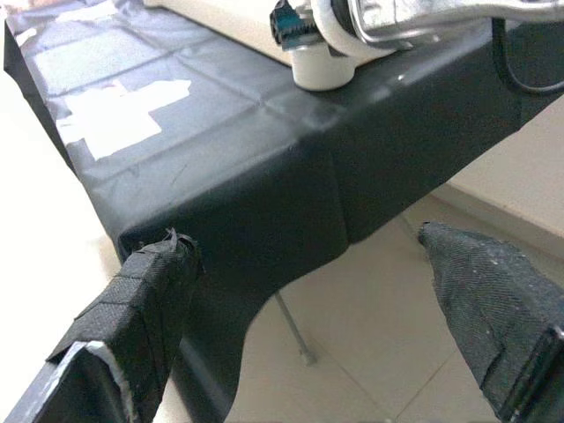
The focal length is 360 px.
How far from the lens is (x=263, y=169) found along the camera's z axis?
266mm

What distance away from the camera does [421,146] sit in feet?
1.08

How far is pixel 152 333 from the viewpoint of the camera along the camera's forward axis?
73mm

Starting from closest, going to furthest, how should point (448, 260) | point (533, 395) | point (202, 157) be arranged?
1. point (533, 395)
2. point (448, 260)
3. point (202, 157)

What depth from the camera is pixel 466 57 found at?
0.32 meters

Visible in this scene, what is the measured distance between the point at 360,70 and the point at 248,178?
0.15m

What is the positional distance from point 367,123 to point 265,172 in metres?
0.09

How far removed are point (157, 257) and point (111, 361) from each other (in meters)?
0.03

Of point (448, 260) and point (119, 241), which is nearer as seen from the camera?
point (448, 260)

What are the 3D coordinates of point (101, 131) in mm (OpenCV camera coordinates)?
(-179, -75, 344)

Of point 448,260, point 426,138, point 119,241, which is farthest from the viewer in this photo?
point 426,138

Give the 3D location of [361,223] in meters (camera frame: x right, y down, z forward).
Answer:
(0.066, 0.012, 0.324)

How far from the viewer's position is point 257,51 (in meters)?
0.41

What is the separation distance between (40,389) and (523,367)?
7.8cm

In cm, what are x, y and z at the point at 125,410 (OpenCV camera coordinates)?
(-3.0, 3.6, 6.5)

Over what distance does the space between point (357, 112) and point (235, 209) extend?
125 millimetres

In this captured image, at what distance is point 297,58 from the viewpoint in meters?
0.32

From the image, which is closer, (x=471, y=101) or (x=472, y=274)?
(x=472, y=274)

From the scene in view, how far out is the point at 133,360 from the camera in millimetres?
66

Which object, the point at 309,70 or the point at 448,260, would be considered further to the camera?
the point at 309,70

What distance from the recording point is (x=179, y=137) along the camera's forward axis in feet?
1.02

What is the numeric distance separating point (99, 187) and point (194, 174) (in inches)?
3.15

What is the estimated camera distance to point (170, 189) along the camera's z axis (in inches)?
10.32
